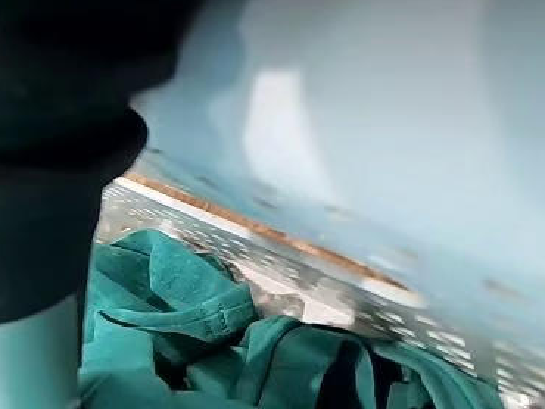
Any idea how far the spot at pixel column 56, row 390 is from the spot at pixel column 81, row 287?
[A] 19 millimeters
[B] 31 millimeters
[A] 19 millimeters
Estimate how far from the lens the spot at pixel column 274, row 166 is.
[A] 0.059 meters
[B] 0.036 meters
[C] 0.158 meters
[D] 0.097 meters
[D] 0.097 meters
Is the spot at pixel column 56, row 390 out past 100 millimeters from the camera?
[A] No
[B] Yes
[A] No
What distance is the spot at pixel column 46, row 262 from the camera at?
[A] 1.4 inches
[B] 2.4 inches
[B] 2.4 inches
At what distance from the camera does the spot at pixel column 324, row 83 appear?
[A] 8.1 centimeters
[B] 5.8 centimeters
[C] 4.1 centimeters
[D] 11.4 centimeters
[A] 8.1 centimeters
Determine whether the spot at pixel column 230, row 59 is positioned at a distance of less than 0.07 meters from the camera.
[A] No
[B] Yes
[A] No
